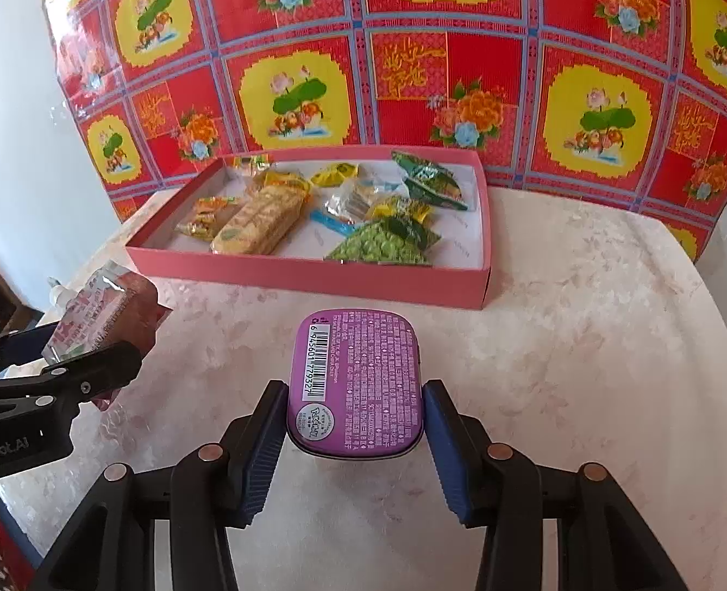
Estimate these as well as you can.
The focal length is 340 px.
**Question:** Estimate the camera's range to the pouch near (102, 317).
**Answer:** around 126 mm

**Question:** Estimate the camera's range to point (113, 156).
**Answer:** around 349 mm

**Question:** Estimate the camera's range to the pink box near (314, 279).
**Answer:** around 200 mm

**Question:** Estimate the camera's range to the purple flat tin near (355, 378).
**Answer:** around 114 mm

